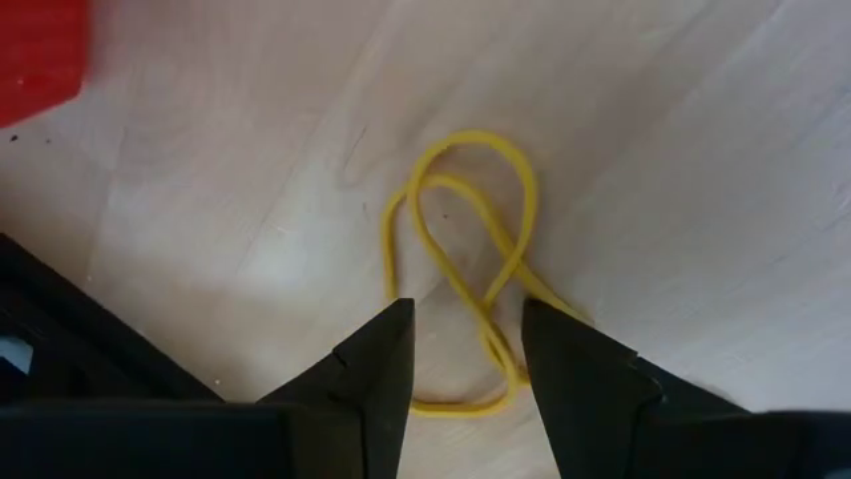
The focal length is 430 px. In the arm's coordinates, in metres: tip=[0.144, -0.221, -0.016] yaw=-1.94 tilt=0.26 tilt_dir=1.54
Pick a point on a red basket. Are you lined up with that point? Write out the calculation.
Red basket: pixel (43, 24)
Going straight down, the gripper lands at: (469, 318)
Offset right in the image ≈ -0.099 m
Offset up in the image ≈ 0.068 m
Image right, in the arm's axes = (cos(yaw), sin(yaw)) = (cos(-1.94), sin(-1.94)) = (-0.361, -0.933)
Image up, in the arm's axes = (-sin(yaw), cos(yaw)) = (0.933, -0.361)
Move = offset right × image right + offset up × image up = -0.099 × (-0.361, -0.933) + 0.068 × (0.933, -0.361) = (0.099, 0.068) m
Target = tip + move = (0.144, -0.221) + (0.099, 0.068) = (0.243, -0.153) m
Length of the move = √(0.099² + 0.068²) = 0.120 m
Lined up (within 0.02 m)? 0.120 ≥ 0.02, so no
